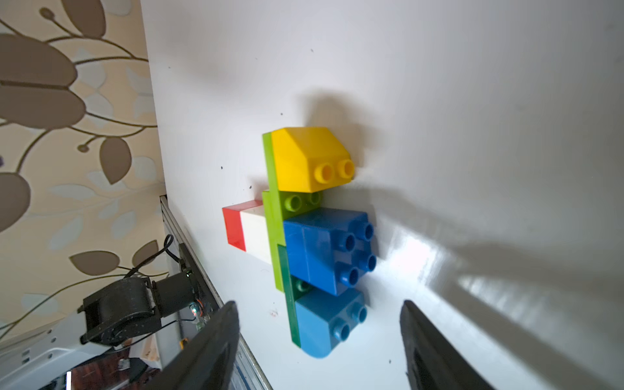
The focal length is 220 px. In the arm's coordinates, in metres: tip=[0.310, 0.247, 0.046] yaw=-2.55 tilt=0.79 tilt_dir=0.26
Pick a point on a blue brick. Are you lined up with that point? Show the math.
Blue brick: at (328, 234)
Going straight down, the gripper lands at: (369, 280)
Offset right in the image ≈ -0.006 m
Offset up in the image ≈ 0.032 m
Image right, in the arm's axes = (cos(yaw), sin(yaw)) = (cos(-2.55), sin(-2.55)) = (-0.830, -0.558)
Image up, in the arm's axes = (-sin(yaw), cos(yaw)) = (0.558, -0.830)
Move = offset right × image right + offset up × image up = -0.006 × (-0.830, -0.558) + 0.032 × (0.558, -0.830) = (0.023, -0.023) m
Target = tip + move = (0.310, 0.247) + (0.023, -0.023) = (0.333, 0.224) m
Distance to move = √(0.023² + (-0.023)²) = 0.033 m
Lined up (within 0.02 m)? 0.033 ≥ 0.02, so no
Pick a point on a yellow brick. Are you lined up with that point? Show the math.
Yellow brick: at (315, 167)
Going straight down, the gripper lands at: (369, 280)
Offset right in the image ≈ -0.015 m
Offset up in the image ≈ 0.058 m
Image right, in the arm's axes = (cos(yaw), sin(yaw)) = (cos(-2.55), sin(-2.55)) = (-0.830, -0.558)
Image up, in the arm's axes = (-sin(yaw), cos(yaw)) = (0.558, -0.830)
Move = offset right × image right + offset up × image up = -0.015 × (-0.830, -0.558) + 0.058 × (0.558, -0.830) = (0.045, -0.040) m
Target = tip + move = (0.310, 0.247) + (0.045, -0.040) = (0.355, 0.207) m
Distance to move = √(0.045² + (-0.040)²) = 0.060 m
Lined up (within 0.02 m)? 0.060 ≥ 0.02, so no
